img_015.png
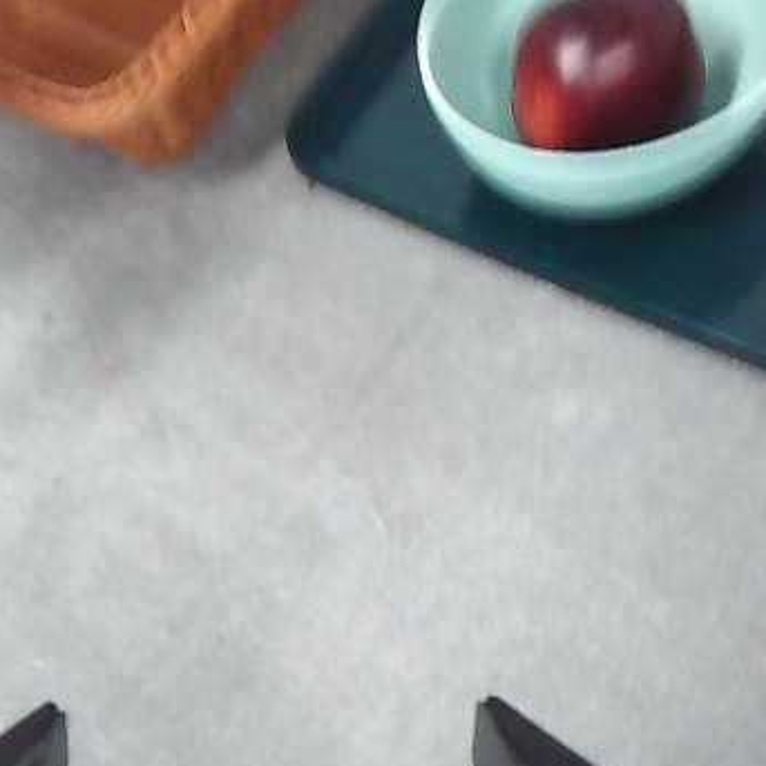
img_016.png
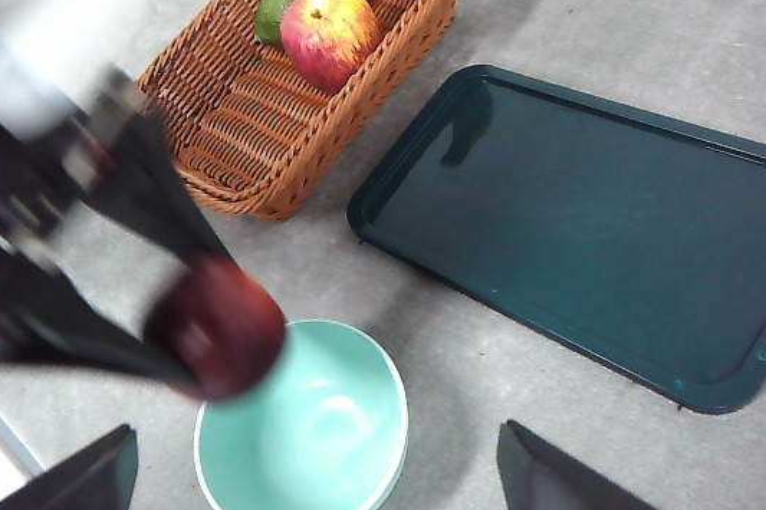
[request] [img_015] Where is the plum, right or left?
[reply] right
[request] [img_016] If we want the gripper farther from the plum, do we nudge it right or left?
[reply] right
